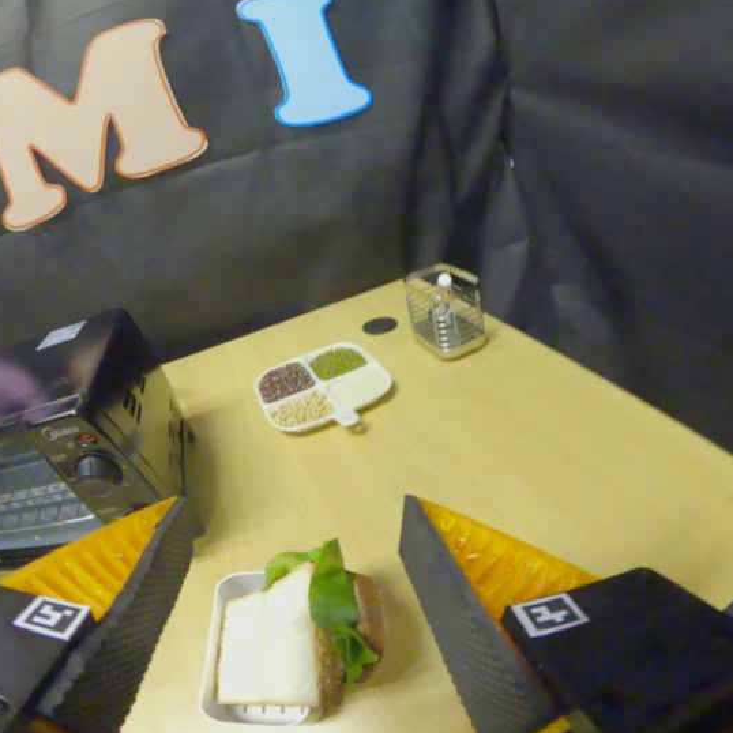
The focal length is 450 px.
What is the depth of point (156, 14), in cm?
51.3
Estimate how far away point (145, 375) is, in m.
0.440
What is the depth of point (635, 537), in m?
0.227
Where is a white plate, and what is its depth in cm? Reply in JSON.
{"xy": [360, 384], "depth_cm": 51.7}
